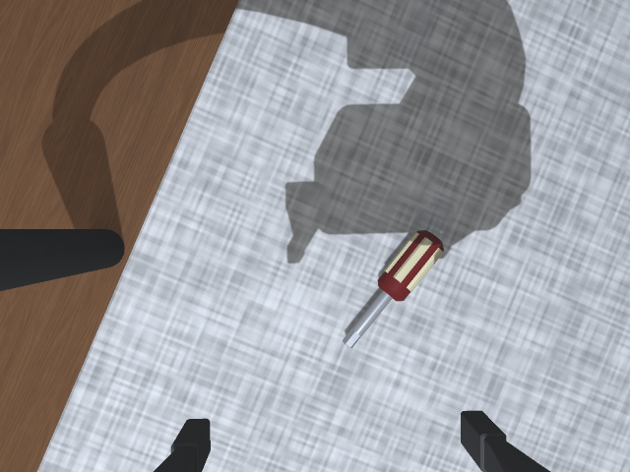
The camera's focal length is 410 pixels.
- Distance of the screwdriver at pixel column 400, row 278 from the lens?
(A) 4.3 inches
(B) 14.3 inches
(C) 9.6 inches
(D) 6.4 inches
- C
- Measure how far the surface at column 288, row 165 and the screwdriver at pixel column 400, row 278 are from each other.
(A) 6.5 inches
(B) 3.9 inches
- B
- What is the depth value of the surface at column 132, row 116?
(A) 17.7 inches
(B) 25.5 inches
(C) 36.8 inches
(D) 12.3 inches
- C
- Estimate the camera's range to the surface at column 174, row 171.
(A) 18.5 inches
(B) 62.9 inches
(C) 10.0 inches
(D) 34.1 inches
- C
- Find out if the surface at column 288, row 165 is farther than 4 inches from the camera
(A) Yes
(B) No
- A
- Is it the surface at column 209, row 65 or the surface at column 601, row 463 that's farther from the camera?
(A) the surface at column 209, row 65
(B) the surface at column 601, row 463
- A
